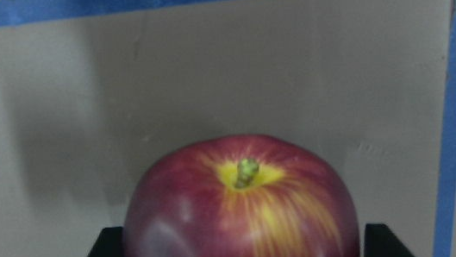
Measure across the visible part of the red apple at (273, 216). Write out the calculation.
Real span ≈ 8.2 cm
Edges: (127, 216), (355, 216)
Span in pixels = 355 − 127 = 228 px
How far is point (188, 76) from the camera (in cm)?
15.4
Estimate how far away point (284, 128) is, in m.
0.17
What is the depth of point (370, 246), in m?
0.14
